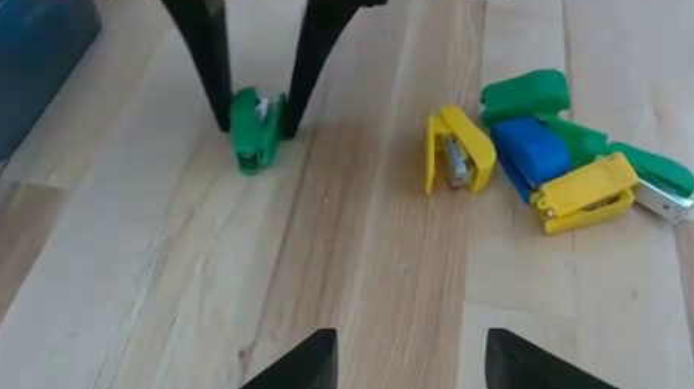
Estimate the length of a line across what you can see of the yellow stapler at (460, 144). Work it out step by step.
True span ≈ 3.6 cm
Opposite edges: (460, 108), (460, 186)
Span in pixels = 186 − 108 = 78 px
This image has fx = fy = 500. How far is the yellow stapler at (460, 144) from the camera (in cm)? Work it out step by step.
Distance = focal length × true span ÷ span in pixels = 500 × 3.6 ÷ 78 = 23.1 cm
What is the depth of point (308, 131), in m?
0.24
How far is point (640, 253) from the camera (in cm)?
20.8
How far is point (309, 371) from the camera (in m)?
0.08
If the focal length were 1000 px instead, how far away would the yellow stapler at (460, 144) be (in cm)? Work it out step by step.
Distance = focal length × true span ÷ span in pixels = 1000 × 3.6 ÷ 78 = 46.2 cm
